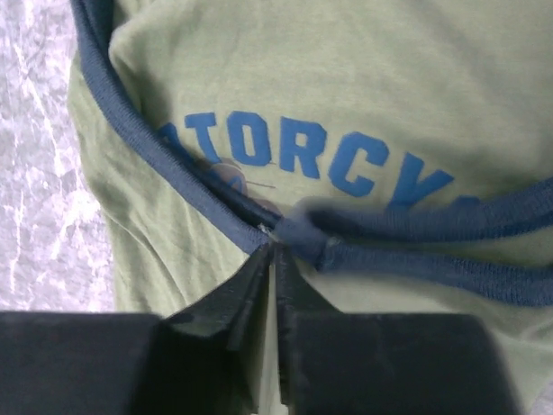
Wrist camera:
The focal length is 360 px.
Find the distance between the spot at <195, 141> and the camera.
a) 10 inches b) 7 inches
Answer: b
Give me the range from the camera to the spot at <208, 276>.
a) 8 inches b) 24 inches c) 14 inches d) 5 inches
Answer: a
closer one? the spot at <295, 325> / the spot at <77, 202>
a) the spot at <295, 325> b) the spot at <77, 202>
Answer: a
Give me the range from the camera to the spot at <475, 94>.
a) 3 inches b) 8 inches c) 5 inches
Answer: c
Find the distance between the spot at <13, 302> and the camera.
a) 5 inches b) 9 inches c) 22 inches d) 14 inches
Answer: d
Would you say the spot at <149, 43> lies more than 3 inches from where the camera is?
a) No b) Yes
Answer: b
